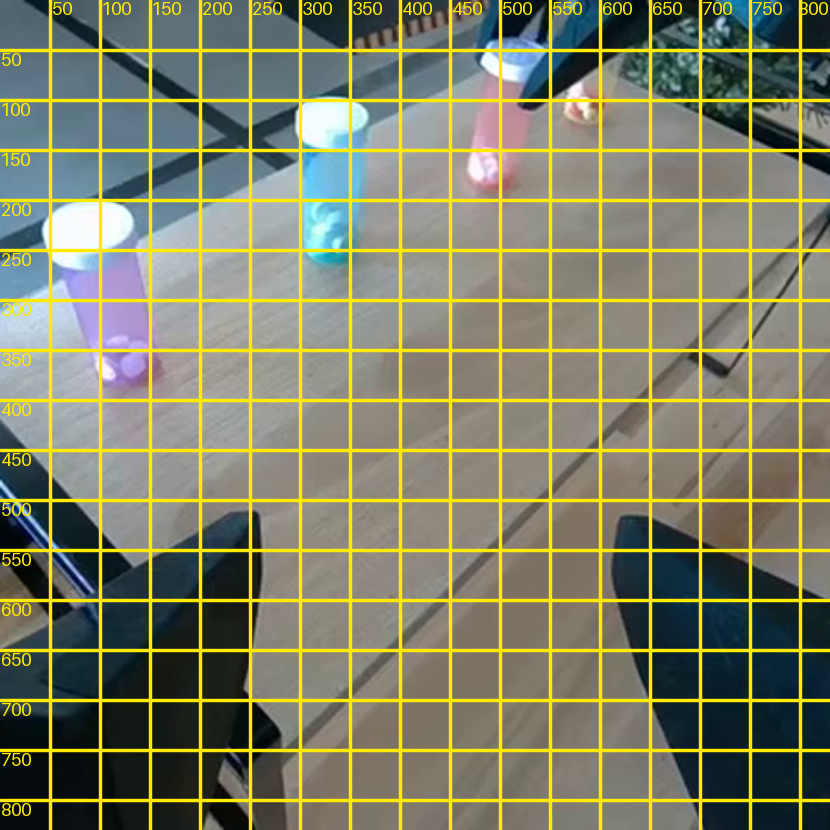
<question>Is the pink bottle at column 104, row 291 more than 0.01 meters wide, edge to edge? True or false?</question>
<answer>true</answer>
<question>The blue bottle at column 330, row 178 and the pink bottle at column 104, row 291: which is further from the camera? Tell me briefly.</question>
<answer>My answer is the blue bottle.</answer>
